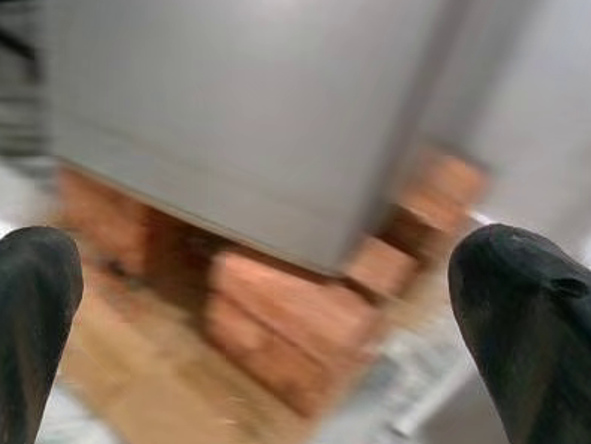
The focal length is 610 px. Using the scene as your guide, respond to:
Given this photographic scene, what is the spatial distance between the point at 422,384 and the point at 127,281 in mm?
504

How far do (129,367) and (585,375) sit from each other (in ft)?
2.91

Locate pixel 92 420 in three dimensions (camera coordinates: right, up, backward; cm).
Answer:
(-28.4, -27.8, -82.4)

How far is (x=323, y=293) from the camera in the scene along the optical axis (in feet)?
2.74

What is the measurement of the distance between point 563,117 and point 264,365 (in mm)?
608

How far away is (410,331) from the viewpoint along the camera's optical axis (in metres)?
1.06

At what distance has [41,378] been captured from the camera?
83 millimetres

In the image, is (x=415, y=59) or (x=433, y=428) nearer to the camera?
(x=415, y=59)

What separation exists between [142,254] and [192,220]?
0.14 m

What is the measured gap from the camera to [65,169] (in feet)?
3.11

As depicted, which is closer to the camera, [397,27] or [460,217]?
[397,27]

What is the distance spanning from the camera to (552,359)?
77 millimetres

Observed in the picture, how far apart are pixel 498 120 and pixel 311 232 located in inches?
17.90

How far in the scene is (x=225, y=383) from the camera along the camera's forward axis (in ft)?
2.97

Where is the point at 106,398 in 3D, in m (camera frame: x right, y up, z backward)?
(-0.269, -0.253, -0.847)

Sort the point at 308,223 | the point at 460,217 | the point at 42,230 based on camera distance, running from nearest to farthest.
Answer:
the point at 42,230, the point at 308,223, the point at 460,217

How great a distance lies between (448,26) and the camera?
57.9cm

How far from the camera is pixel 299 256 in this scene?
0.82 metres

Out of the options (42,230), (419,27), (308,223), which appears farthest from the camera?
(308,223)

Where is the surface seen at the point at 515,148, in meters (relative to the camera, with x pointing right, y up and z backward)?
(0.368, 0.123, -1.074)

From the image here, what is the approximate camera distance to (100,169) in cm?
90.1

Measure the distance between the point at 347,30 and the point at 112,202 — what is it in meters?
0.48
